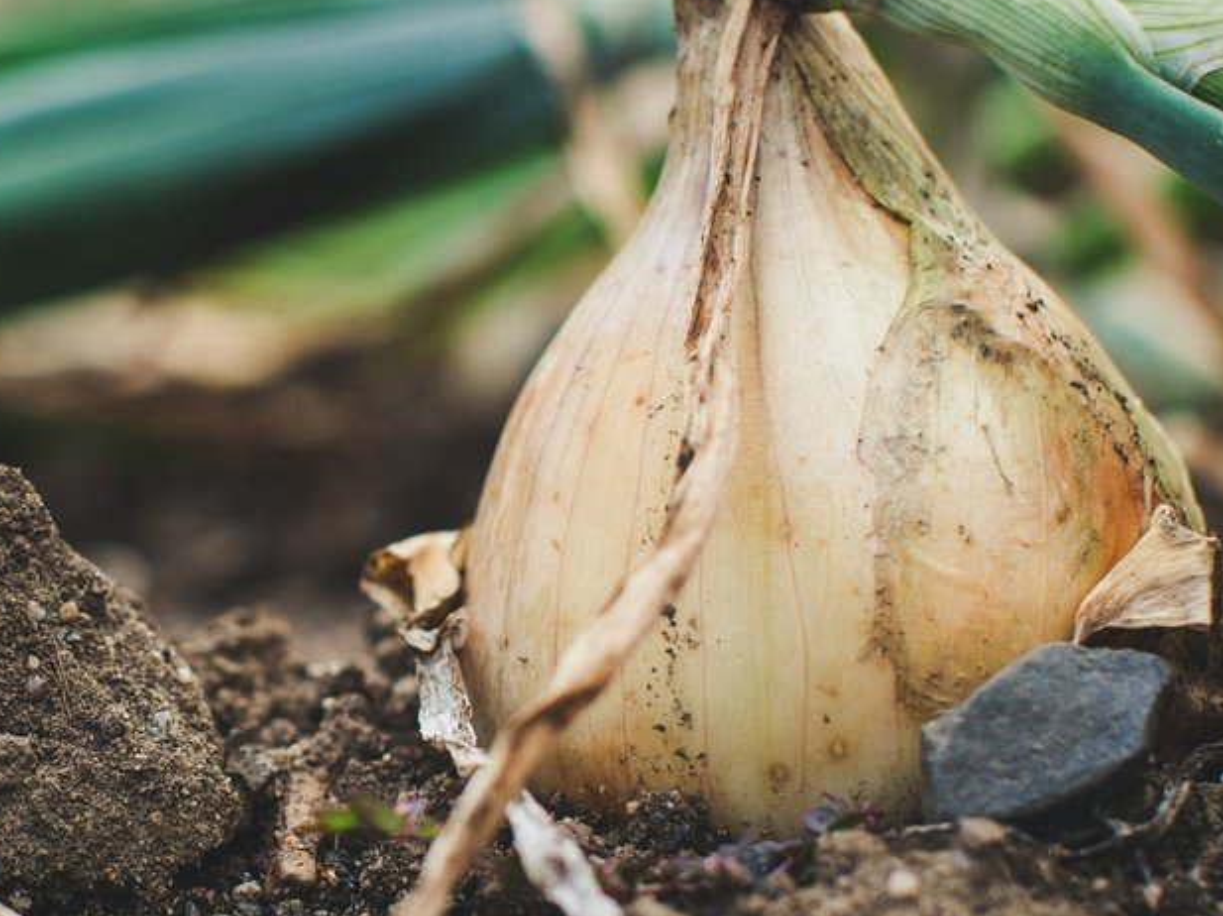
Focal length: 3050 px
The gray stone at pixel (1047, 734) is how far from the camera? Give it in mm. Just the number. 300
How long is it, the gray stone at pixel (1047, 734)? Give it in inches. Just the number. 1.0
